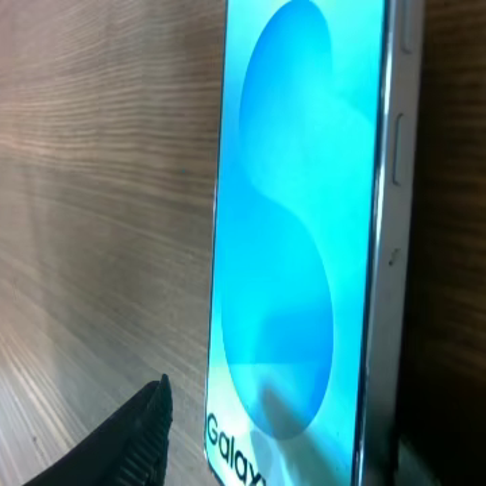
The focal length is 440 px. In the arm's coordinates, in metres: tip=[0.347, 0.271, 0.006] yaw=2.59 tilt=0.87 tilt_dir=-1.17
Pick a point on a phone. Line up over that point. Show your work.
Phone: pixel (323, 54)
Spot straight below the gripper: (267, 402)
Gap right in the image: about 0.018 m
Gap up in the image: about 0.070 m
Image right, in the arm's axes = (cos(yaw), sin(yaw)) = (cos(2.59), sin(2.59)) = (-0.852, 0.524)
Image up, in the arm's axes = (-sin(yaw), cos(yaw)) = (-0.524, -0.852)
Move = gap right * image right + gap up * image up = 0.018 * (-0.852, 0.524) + 0.070 * (-0.524, -0.852) = (-0.052, -0.050) m
Target = tip + move = (0.347, 0.271) + (-0.052, -0.050) = (0.295, 0.221) m
Length of the move = sqrt((-0.052)^2 + (-0.050)^2) = 0.072 m
Lined up before the move (within 0.02 m)? 0.072 >= 0.02, so no
